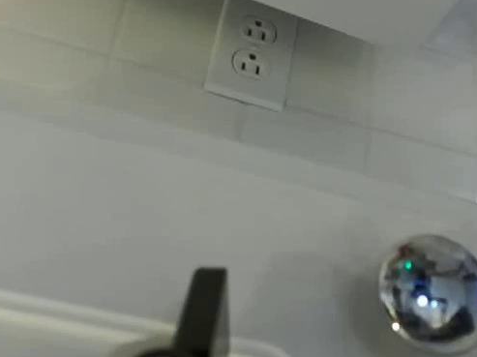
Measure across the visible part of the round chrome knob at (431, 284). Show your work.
Actual size ≈ 3.2 cm
Edges: (413, 237), (459, 352)
Apparent size = sqrt((459 - 413)^2 + (352 - 237)^2) = 124 px
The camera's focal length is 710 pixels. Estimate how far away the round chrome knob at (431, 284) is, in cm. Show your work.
Depth = focal length * actual size / apparent size = 710 * 3.2 / 124 = 18.3 cm
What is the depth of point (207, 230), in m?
0.188
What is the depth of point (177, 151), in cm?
19.7
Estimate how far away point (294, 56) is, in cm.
64.0
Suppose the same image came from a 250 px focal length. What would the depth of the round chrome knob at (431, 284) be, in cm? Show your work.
Depth = focal length * actual size / apparent size = 250 * 3.2 / 124 = 6.5 cm
